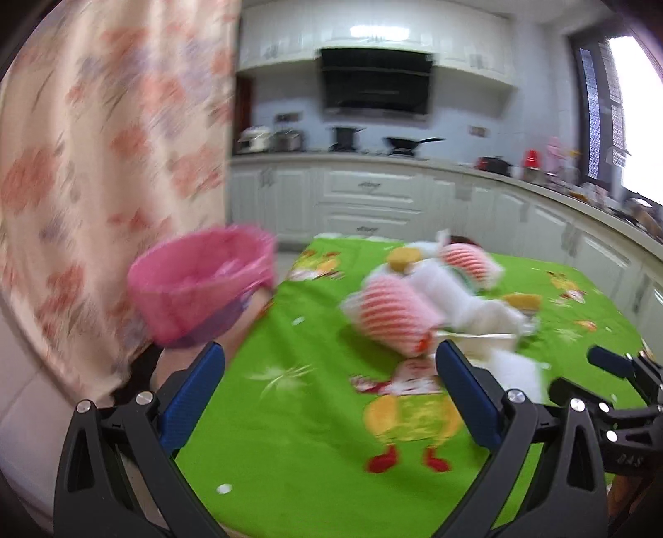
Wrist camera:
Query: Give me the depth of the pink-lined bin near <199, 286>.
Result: ~26.6 cm
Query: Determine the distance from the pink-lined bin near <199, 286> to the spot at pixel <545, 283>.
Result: ~66.0 cm
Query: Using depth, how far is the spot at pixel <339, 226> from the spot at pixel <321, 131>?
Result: ~95.5 cm
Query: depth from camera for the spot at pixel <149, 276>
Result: ~36.1 cm
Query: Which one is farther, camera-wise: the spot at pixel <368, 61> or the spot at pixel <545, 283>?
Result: the spot at pixel <368, 61>
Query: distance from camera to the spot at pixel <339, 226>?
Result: ~187.1 cm
